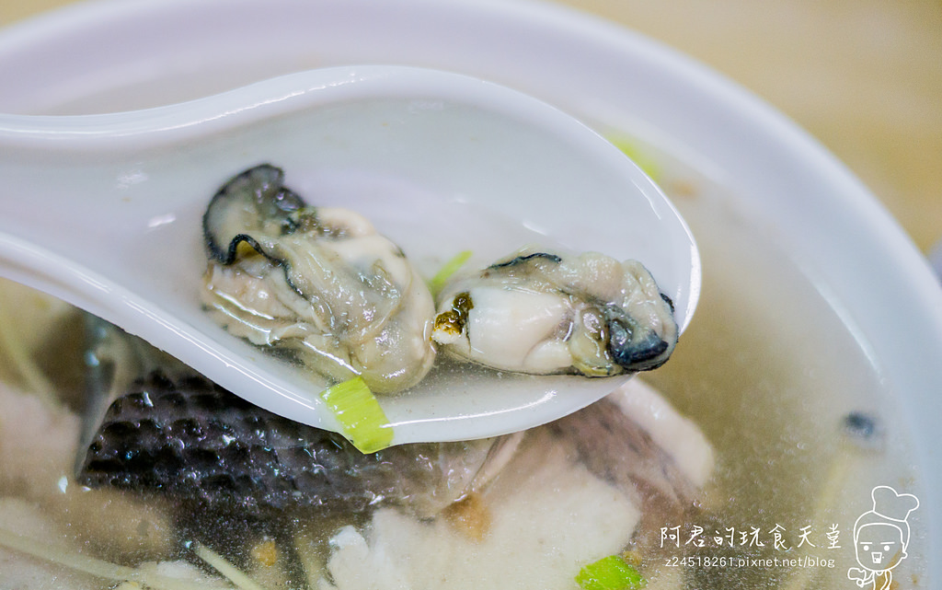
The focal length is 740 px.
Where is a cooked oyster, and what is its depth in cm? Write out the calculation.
Position in the image: (557, 315)
Edges: (438, 313), (673, 318)
Span in pixels = sqrt((673 - 438)^2 + (318 - 313)^2) = 235 px
Actual span ≈ 3.0 cm
Depth = focal length * actual span / span in pixels = 740 * 3.0 / 235 = 9.4 cm
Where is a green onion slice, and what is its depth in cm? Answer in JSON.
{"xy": [359, 415], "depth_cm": 9.0}
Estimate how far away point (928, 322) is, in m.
0.095
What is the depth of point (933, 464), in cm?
9.5
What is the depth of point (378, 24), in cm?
12.4
